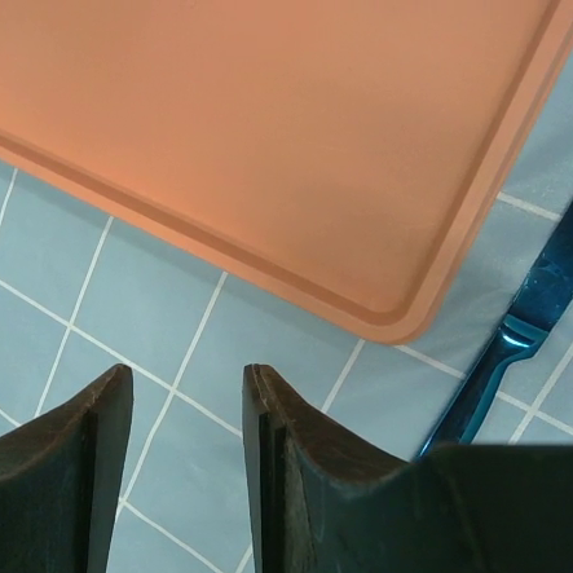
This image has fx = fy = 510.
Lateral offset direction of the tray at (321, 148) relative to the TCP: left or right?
right
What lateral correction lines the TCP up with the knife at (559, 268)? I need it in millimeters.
right: 160 mm
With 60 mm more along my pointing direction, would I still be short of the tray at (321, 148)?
yes
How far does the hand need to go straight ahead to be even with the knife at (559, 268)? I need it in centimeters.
about 7.0 cm
